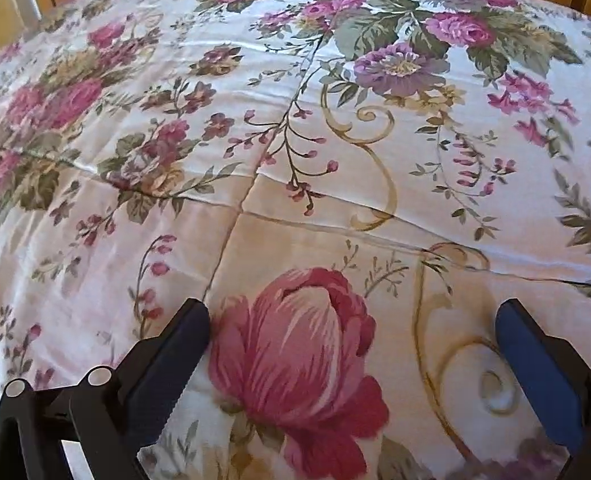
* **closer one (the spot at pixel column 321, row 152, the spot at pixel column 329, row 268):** The spot at pixel column 329, row 268.
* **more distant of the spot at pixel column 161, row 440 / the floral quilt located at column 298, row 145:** The floral quilt located at column 298, row 145.
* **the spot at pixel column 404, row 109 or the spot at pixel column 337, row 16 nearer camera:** The spot at pixel column 404, row 109.
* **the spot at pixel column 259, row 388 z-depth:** 10.3 cm.
